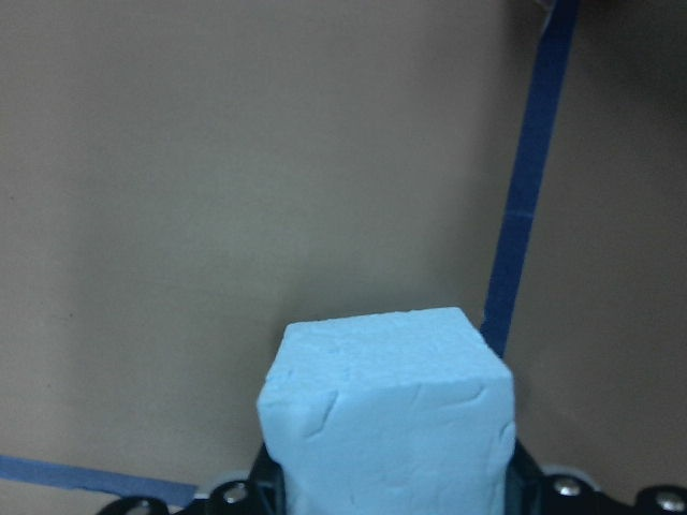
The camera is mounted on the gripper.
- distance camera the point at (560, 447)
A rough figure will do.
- 178 mm
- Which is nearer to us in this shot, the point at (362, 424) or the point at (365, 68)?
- the point at (362, 424)
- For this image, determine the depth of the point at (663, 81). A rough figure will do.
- 154 mm
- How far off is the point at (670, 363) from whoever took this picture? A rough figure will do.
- 171 mm
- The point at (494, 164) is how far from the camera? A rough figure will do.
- 160 mm
